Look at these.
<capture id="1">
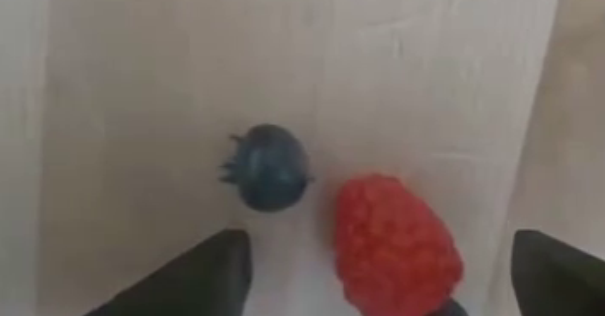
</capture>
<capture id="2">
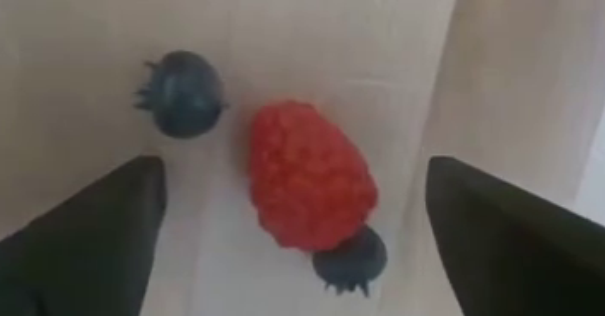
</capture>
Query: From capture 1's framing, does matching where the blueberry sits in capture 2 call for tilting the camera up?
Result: no
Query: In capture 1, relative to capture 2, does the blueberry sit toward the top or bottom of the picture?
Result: bottom
